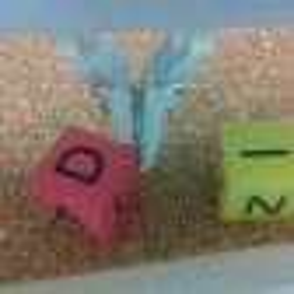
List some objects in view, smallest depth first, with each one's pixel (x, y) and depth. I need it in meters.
red letter cube: [85, 183], 0.146 m
yellow-green letter cube: [253, 162], 0.155 m

